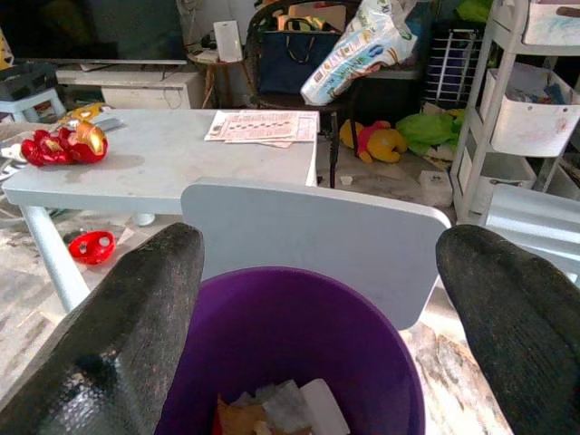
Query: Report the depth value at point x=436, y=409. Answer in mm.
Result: 893 millimetres
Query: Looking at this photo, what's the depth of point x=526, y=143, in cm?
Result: 111.8 centimetres
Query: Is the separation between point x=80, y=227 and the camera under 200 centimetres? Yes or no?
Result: yes
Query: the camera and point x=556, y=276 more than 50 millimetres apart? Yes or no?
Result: yes
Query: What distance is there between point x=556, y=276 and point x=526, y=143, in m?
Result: 1.271 metres
